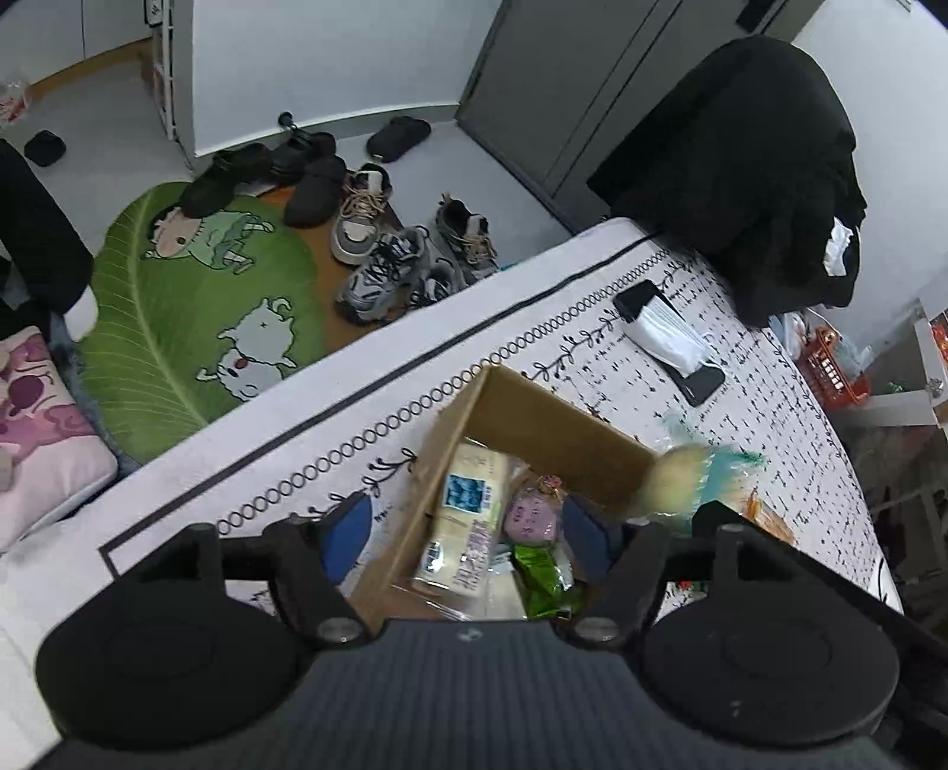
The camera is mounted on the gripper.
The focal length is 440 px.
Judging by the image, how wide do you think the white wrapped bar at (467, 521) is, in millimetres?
around 41 mm
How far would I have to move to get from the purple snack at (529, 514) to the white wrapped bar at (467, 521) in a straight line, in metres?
around 0.054 m
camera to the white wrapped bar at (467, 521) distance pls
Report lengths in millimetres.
around 264 mm
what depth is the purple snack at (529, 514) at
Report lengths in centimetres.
around 29.6 cm
